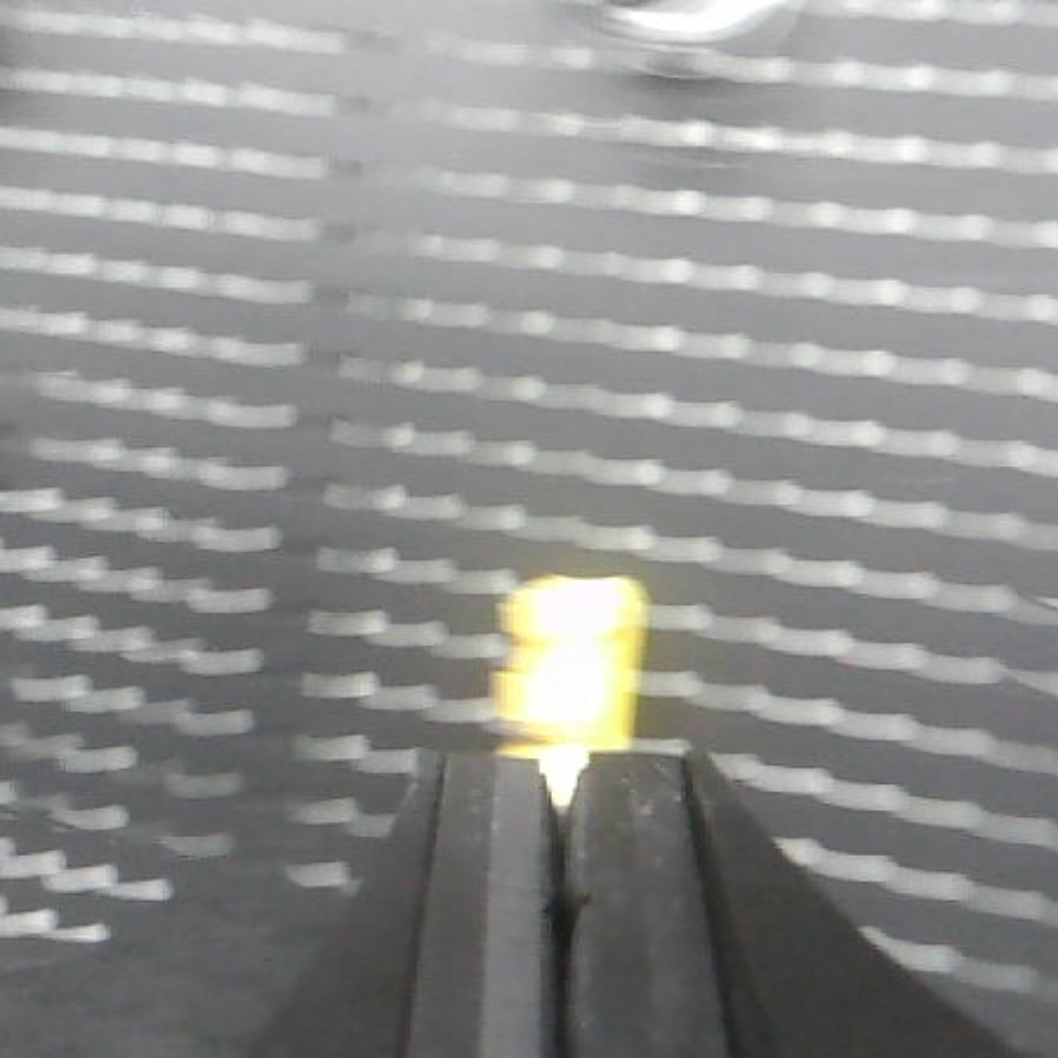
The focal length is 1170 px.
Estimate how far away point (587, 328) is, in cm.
29.1
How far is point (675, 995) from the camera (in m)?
0.08
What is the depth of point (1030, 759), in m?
0.26
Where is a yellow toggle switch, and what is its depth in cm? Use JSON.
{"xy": [573, 658], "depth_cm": 26.5}
